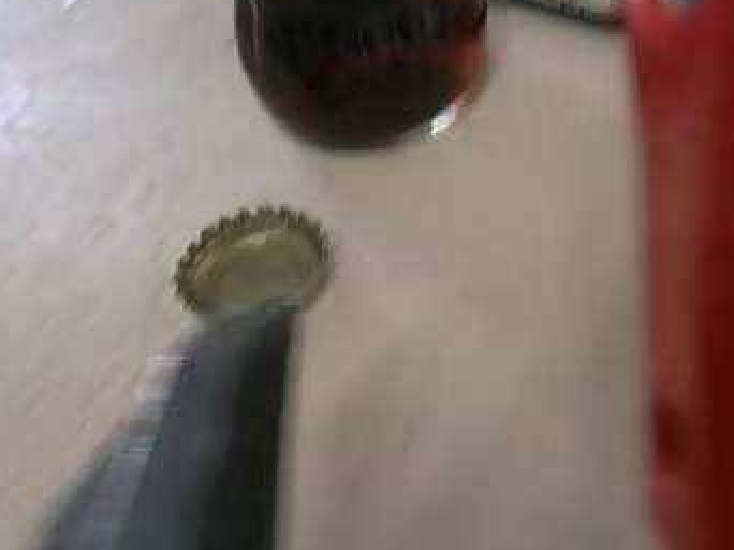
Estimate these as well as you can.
Q1. How far off is point (3,181) from whoever took this picture in meters? Leave out the unit.
A1. 0.210

Q2. Please report the distance between the lens and point (488,454). Use meters. Leave out the unit.
A2. 0.133

Q3. From the camera, how far is point (41,437) in meters? Leave out the unit.
A3. 0.156

Q4. what is distance of point (101,3) to the camera
Use meters. Leave out the unit.
A4. 0.260

Q5. Estimate depth: point (518,536). Use meters. Leave out the unit.
A5. 0.122

